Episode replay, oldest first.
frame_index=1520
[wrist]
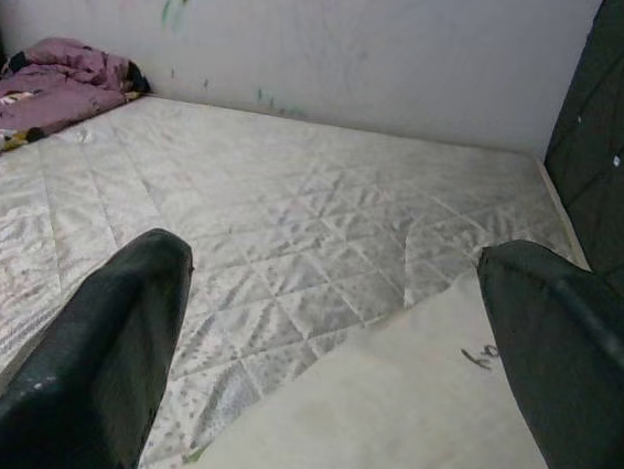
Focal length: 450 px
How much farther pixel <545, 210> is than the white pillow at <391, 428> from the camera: 24.7 inches.
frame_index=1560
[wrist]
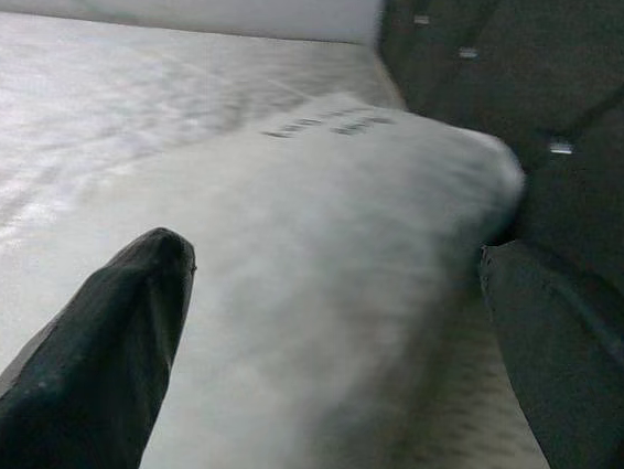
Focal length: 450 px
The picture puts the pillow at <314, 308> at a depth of 9.4 inches.
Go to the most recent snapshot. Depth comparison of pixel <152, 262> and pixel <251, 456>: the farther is pixel <251, 456>.
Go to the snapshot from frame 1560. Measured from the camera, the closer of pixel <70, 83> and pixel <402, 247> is pixel <402, 247>.
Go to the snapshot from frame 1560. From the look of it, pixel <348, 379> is 8.7 inches from the camera.
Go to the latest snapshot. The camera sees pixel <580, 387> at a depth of 2.7 inches.
